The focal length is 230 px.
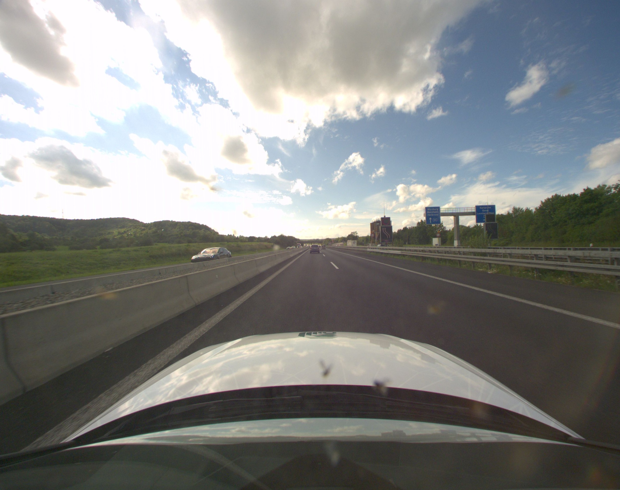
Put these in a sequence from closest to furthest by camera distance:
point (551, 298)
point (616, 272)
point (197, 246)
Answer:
point (551, 298) < point (616, 272) < point (197, 246)

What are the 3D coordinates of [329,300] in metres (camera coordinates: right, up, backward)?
(0.41, -1.56, -6.45)

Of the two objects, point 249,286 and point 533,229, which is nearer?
point 249,286

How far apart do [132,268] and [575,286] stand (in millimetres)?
31643

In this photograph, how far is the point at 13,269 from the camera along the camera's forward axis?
1842cm

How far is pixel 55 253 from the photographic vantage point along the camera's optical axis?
94.3 ft

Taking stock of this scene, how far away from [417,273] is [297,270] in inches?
270

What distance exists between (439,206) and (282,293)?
156ft

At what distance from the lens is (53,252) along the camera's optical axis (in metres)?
29.5

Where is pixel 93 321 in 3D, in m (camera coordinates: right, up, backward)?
(-3.24, -1.13, -3.41)

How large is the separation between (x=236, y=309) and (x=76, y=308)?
2858 mm

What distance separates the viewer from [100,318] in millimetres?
3500

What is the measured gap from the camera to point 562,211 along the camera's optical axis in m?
47.9

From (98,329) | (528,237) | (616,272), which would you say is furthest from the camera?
(528,237)

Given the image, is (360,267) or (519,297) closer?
(519,297)

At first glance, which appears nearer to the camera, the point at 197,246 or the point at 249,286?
the point at 249,286

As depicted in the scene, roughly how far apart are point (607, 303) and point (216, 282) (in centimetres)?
1050

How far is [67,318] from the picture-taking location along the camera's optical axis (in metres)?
3.08

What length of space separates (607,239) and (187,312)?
58.1m

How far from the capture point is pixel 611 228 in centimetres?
3568

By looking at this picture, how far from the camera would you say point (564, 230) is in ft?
150

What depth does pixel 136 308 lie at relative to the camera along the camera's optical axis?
4.25m

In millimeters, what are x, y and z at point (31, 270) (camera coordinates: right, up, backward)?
(-22922, -2165, -18807)
